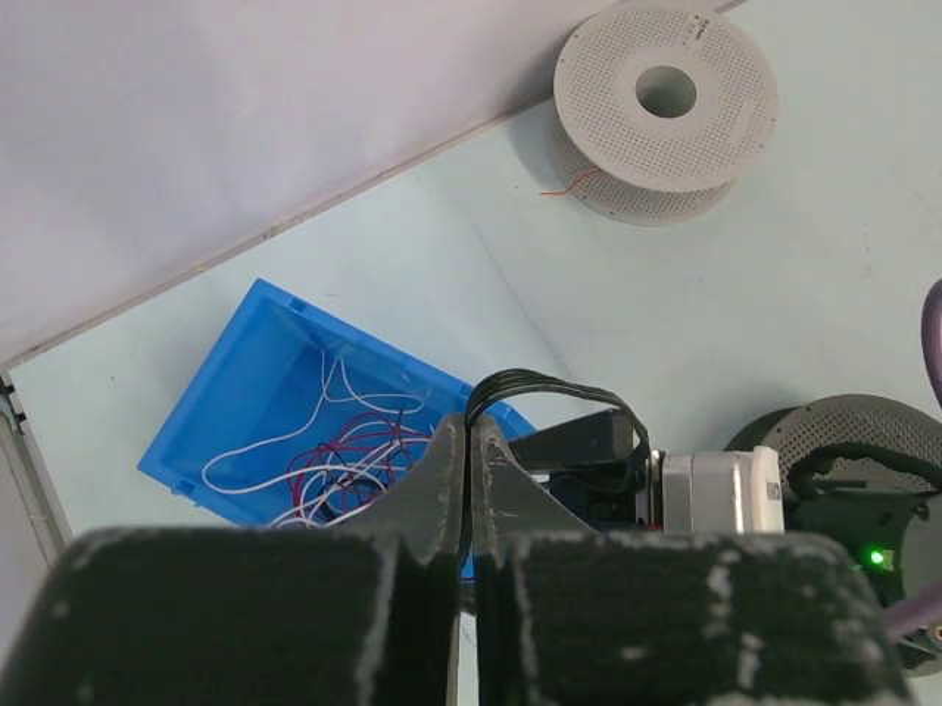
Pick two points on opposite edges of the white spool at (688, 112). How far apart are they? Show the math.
Actual span ~ 19.5 cm
Edge pixels: (555, 112), (776, 112)
Apparent span = 776 - 555 = 221 px
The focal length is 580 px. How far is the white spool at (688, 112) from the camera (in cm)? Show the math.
Depth = focal length * actual span / apparent span = 580 * 19.5 / 221 = 51.2 cm
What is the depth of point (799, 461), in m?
0.430
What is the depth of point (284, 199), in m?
0.518
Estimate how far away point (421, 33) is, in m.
0.426
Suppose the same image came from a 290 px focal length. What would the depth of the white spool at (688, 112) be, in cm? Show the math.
Depth = focal length * actual span / apparent span = 290 * 19.5 / 221 = 25.6 cm
